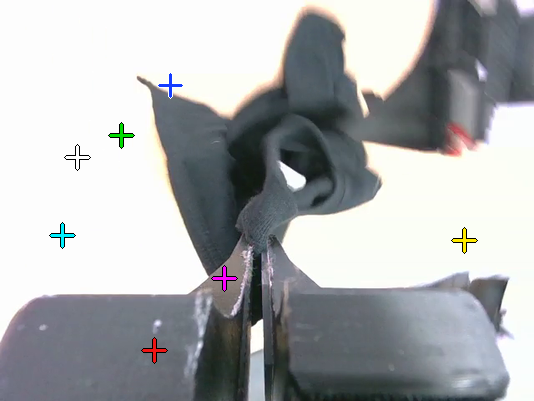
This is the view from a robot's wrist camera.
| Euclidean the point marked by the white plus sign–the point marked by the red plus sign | 0.415 meters |
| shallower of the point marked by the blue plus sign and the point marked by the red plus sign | The point marked by the red plus sign |
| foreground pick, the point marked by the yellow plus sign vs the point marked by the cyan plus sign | The point marked by the cyan plus sign |
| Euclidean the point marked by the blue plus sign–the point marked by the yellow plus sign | 0.585 meters |
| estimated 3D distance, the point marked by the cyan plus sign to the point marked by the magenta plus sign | 0.346 meters |
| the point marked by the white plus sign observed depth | 0.381 meters |
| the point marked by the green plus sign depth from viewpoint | 0.404 meters |
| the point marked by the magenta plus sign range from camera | 0.094 meters |
